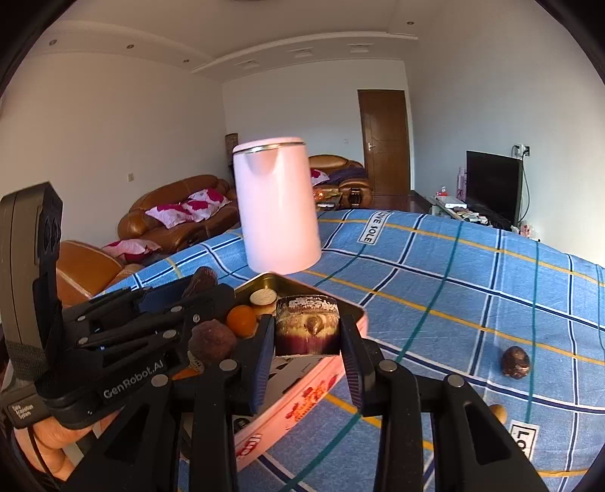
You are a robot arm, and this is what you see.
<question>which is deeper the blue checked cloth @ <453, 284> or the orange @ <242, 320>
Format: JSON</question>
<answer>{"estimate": "blue checked cloth"}</answer>
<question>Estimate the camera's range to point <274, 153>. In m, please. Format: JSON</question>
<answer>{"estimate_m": 0.302}</answer>
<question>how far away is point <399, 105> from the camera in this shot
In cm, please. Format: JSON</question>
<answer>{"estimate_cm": 328.6}</answer>
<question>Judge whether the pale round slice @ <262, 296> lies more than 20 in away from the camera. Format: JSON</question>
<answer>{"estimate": false}</answer>
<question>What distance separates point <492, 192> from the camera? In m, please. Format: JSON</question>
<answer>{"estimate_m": 1.249}</answer>
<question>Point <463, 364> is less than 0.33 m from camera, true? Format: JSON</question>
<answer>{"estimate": true}</answer>
